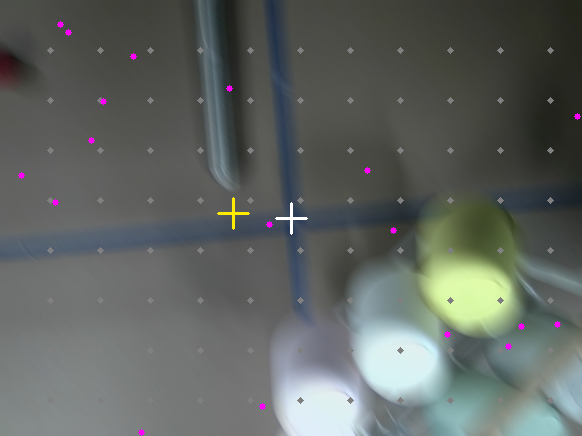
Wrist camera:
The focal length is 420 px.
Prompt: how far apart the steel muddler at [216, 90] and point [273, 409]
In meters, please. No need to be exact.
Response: Point [273, 409] lies at a distance from the steel muddler at [216, 90] of about 0.32 m.

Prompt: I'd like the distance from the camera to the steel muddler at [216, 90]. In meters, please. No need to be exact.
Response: The camera's distance to the steel muddler at [216, 90] comes out to 0.39 m.

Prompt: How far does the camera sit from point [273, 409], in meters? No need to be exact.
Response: Point [273, 409] lies at roughly 0.44 m from the camera.

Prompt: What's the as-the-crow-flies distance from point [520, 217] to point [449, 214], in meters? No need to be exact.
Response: A string stretched from point [520, 217] to point [449, 214] would measure 0.15 m.

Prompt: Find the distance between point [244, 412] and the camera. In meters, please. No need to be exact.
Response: The camera's distance to point [244, 412] comes out to 0.44 m.

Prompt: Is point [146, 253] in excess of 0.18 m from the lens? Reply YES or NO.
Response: YES

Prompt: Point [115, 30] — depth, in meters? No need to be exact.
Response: The range from the camera to point [115, 30] is 0.40 m.

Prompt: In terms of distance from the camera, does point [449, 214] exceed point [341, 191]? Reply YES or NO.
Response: NO

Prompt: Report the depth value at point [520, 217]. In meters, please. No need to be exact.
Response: From where the picture was taken, point [520, 217] is about 0.42 m away.

